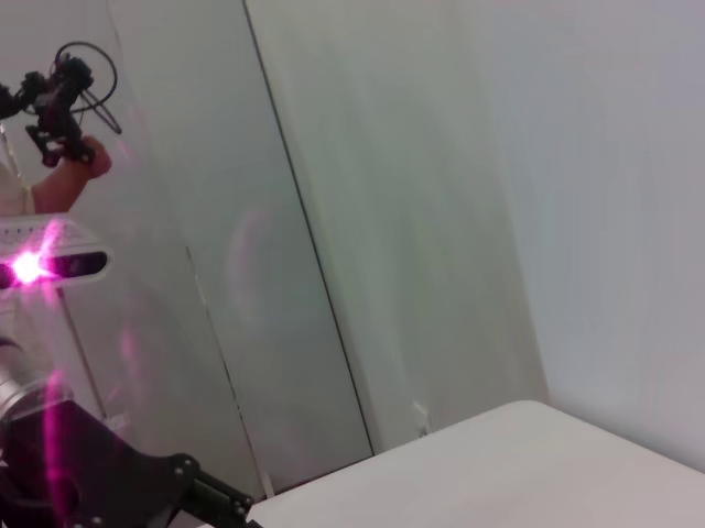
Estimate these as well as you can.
How far does the camera sit from the spot at pixel (102, 361)?
=> 181.3 cm
closer one? the spot at pixel (288, 99) / the spot at pixel (648, 36)
=> The spot at pixel (648, 36)
Compute the depth of the spot at pixel (94, 352) in camera coordinates.
=> 180.5 cm
What's the camera's distance to the spot at pixel (643, 329)?
=> 61.0 cm
need distance the spot at pixel (648, 36) to the spot at pixel (288, 99)
=> 129.8 cm
Roughly how far is the spot at pixel (94, 352) from the spot at pixel (638, 223) in the actual scene?
=> 157.9 cm
Is the spot at pixel (627, 267) at less than 90 cm from the camera? Return a boolean.
=> True
